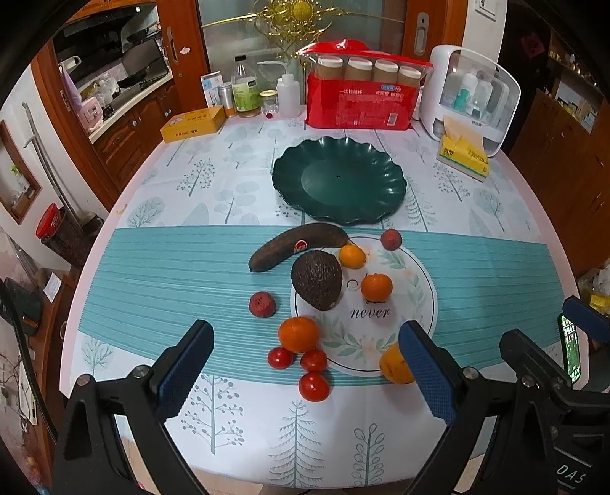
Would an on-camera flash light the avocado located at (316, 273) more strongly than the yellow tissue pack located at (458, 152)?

Yes

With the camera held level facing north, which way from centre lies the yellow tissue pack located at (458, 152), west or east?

East

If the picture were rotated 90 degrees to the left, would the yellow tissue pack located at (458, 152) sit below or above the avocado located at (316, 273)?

Above

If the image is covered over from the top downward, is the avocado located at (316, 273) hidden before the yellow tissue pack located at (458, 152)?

No

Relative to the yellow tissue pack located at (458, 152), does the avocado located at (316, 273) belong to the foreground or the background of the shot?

The foreground

